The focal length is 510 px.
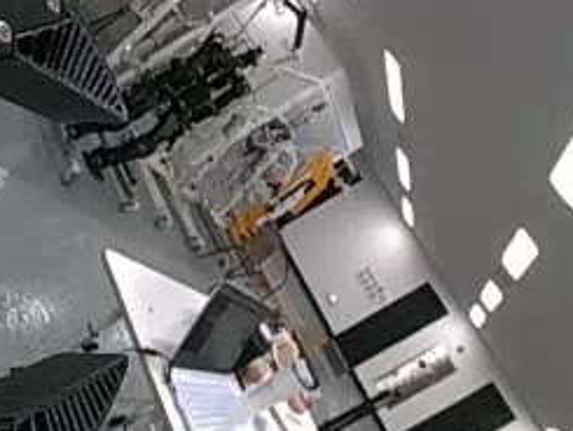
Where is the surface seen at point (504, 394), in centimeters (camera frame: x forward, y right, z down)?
(833.6, 367.6, 303.1)

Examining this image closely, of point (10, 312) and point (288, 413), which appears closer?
point (288, 413)

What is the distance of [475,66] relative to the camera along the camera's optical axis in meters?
3.872

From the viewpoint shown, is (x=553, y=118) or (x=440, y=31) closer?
(x=553, y=118)

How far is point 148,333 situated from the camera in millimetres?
1156

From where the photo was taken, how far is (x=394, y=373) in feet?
28.128

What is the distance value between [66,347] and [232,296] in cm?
127.5

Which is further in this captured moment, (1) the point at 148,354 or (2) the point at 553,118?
(2) the point at 553,118

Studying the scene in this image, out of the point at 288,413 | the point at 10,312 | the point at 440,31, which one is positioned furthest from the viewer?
the point at 440,31

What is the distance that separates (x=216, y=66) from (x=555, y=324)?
436.3 centimetres

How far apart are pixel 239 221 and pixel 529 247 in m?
3.639

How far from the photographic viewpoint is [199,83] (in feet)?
10.802

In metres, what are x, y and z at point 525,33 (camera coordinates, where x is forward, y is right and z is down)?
(3.058, 1.445, -1.099)

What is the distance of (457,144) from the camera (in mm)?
5128

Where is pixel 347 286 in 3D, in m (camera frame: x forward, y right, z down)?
(8.590, 1.035, 1.219)

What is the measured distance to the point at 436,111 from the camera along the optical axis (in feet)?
16.942

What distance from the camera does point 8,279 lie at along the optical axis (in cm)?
207.5

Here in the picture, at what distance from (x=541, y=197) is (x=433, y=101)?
1595 millimetres

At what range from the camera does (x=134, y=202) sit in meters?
3.681

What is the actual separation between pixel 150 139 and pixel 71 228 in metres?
0.891

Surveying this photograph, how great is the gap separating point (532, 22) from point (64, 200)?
287.9 cm

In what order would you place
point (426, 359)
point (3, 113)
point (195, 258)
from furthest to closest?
point (426, 359) > point (195, 258) > point (3, 113)

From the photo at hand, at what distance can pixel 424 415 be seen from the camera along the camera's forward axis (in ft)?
28.040
